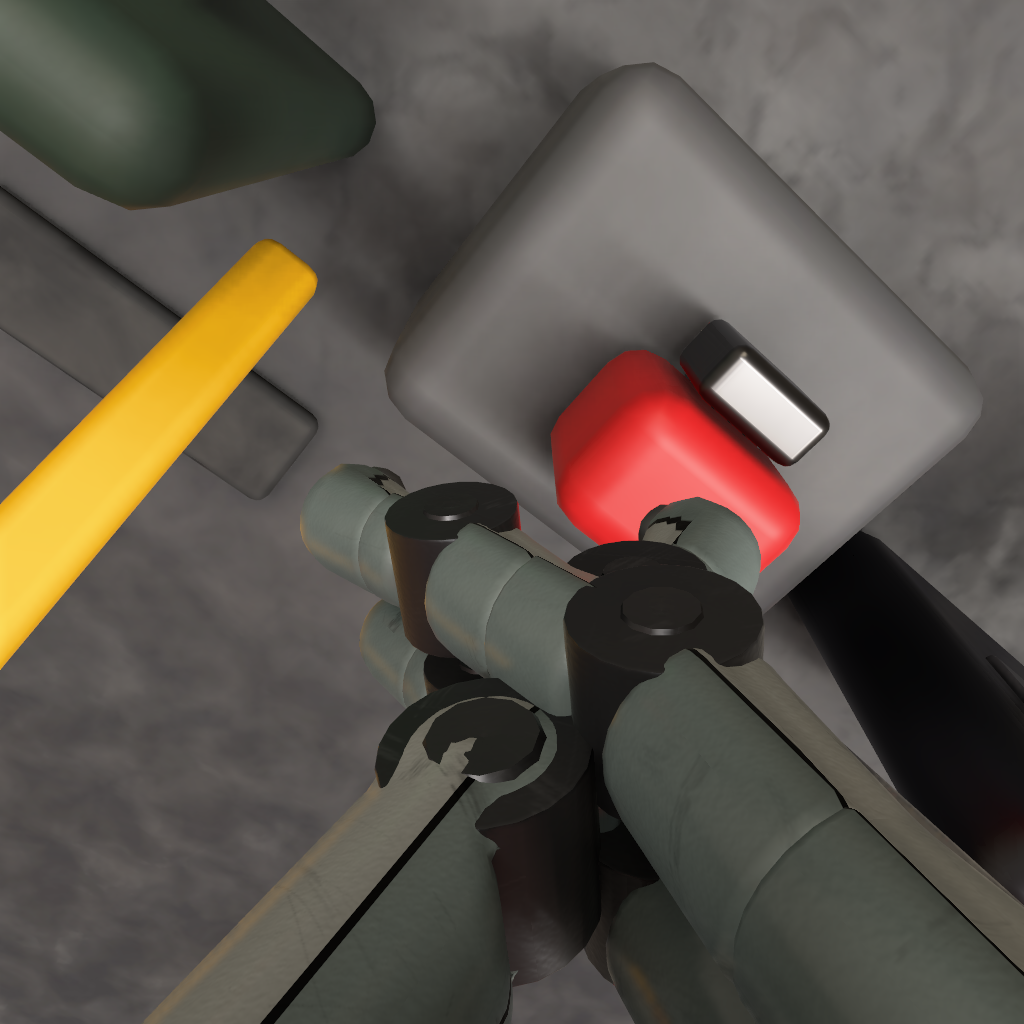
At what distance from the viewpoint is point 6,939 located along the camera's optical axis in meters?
0.615

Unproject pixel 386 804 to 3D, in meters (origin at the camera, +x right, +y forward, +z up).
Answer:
(-0.010, 0.069, -0.024)

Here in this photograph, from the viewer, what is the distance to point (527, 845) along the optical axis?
68 mm

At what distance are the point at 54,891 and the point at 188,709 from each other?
8.10 inches

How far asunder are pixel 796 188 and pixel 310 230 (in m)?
0.229

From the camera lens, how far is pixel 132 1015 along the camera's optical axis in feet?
2.142

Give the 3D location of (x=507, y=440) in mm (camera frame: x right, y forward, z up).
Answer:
(-2, 323, 28)

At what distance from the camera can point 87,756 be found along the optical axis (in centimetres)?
53.7

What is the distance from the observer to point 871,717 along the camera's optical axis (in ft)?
1.178

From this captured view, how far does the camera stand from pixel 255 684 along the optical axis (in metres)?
0.511

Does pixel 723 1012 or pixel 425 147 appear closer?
pixel 723 1012

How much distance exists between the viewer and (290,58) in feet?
0.898

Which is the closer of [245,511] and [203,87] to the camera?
[203,87]

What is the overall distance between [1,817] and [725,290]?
0.575 metres

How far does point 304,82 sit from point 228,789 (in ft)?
1.465

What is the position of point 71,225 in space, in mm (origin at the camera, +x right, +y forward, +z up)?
(-210, 394, 136)

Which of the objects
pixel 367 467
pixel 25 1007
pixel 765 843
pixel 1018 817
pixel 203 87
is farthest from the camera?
pixel 25 1007

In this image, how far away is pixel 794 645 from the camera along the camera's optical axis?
49.6 centimetres

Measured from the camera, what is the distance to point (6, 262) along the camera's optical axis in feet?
1.270

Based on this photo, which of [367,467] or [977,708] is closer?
[367,467]

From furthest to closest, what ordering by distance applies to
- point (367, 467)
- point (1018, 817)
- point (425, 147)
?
1. point (425, 147)
2. point (1018, 817)
3. point (367, 467)

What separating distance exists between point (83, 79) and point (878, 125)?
0.341 meters

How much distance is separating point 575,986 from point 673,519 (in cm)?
63.2
